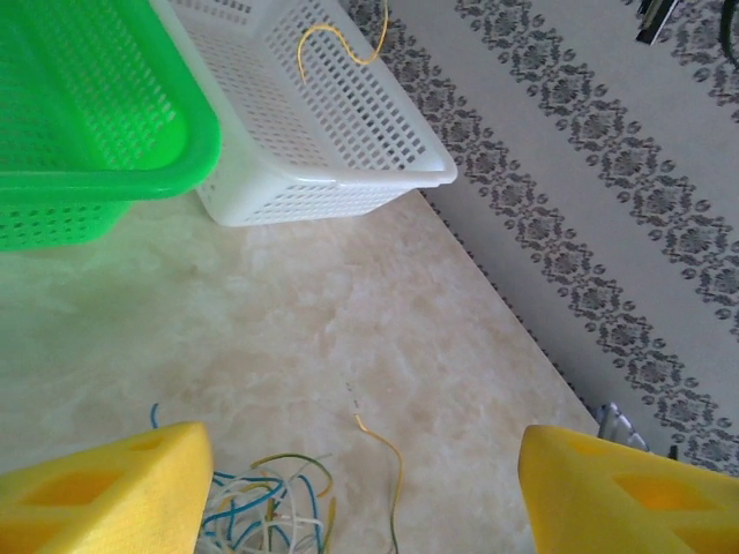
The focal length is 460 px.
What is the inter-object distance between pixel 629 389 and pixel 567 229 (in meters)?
0.232

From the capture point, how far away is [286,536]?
256mm

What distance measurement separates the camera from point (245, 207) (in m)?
0.324

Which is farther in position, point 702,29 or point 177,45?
point 702,29

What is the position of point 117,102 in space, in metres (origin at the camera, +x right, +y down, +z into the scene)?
(-0.160, -0.117, 0.294)

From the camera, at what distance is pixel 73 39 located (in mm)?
310

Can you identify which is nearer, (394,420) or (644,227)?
(394,420)

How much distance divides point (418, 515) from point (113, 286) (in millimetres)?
255

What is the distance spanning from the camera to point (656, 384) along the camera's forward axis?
0.587 metres

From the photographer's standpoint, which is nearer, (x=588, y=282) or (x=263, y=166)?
(x=263, y=166)

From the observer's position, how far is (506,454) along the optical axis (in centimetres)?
41.9

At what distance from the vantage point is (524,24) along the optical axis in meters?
0.571

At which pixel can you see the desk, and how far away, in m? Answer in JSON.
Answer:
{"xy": [289, 312], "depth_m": 0.352}

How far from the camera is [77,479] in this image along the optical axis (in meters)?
0.072

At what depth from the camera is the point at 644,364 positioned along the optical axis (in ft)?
1.929

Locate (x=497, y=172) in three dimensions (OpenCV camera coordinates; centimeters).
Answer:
(19.0, -15.2, 63.7)

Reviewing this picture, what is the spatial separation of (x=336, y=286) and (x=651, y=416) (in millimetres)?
485

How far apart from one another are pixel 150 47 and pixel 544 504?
31.4 cm
